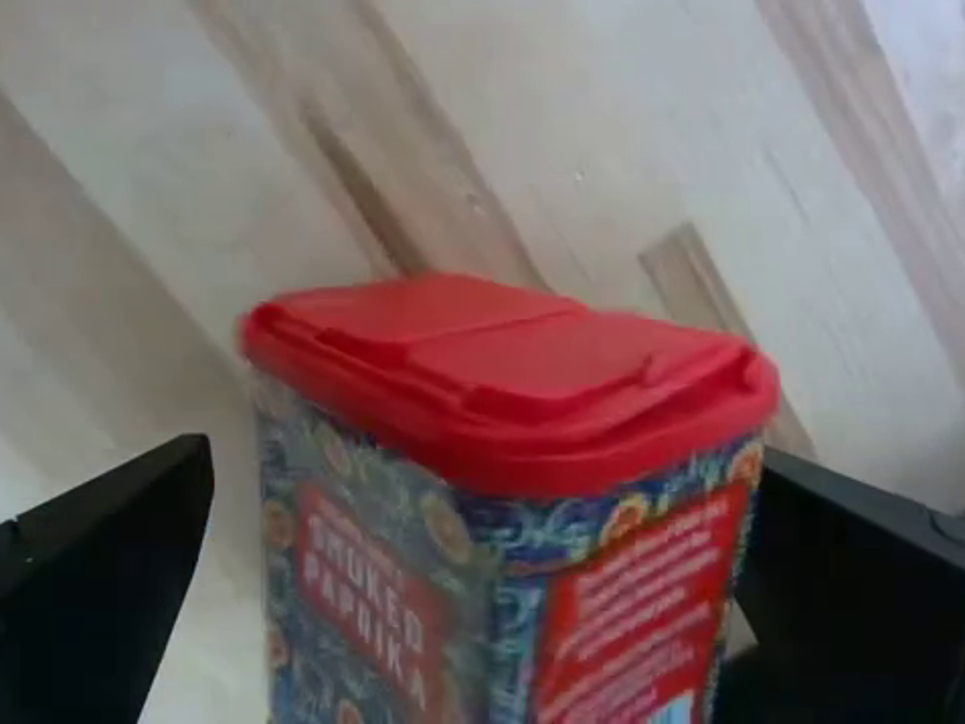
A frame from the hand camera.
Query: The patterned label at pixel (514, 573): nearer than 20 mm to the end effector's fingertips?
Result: No
